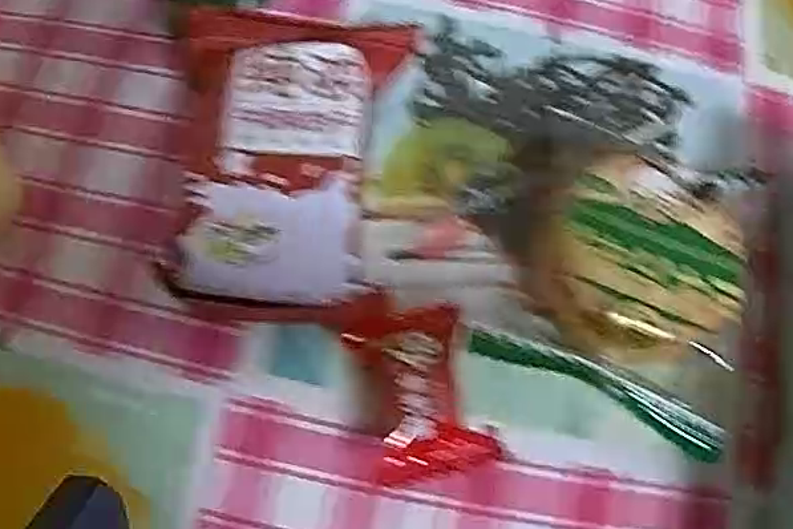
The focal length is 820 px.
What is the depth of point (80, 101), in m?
0.209
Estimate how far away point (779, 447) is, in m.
0.180
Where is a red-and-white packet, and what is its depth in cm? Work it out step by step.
Pixel: (405, 348)
Edge pixels: (397, 313), (441, 475)
Apparent size = √((441 − 397)² + (475 − 313)²) = 168 px
Real size ≈ 3.7 cm
Depth = focal length × real size ÷ apparent size = 820 × 3.7 ÷ 168 = 18.1 cm
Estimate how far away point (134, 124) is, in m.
0.208
